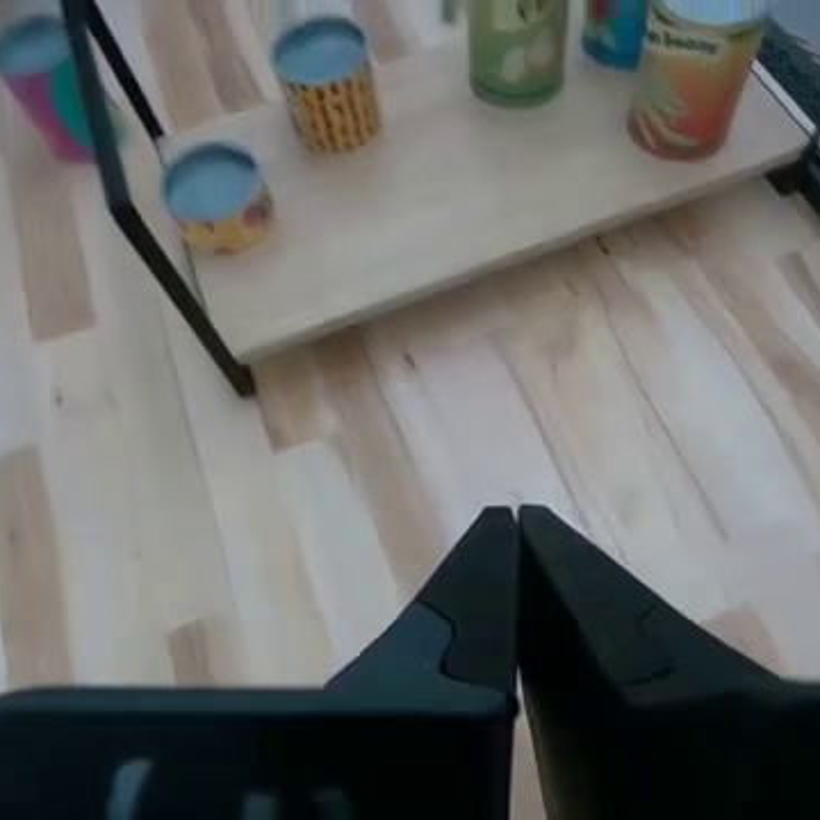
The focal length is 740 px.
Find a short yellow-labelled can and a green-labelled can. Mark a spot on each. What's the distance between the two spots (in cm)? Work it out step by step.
Short yellow-labelled can: at (217, 194), depth ≈ 45.8 cm
Green-labelled can: at (515, 42), depth ≈ 46.3 cm
Offset in the image plane ≈ 21.0 cm
Depth offset = 46.3 - 45.8 = 0.5 cm
Straight-line distance = sqrt(offset in the image plane^2 + depth offset^2) = sqrt(21.0^2 + 0.5^2) = 21.0 cm
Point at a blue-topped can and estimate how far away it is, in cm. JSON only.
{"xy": [622, 44], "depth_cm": 50.1}
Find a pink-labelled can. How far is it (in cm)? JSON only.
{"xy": [30, 55], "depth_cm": 51.6}
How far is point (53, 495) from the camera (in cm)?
45.6
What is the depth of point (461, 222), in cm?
47.1
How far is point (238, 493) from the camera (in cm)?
44.9
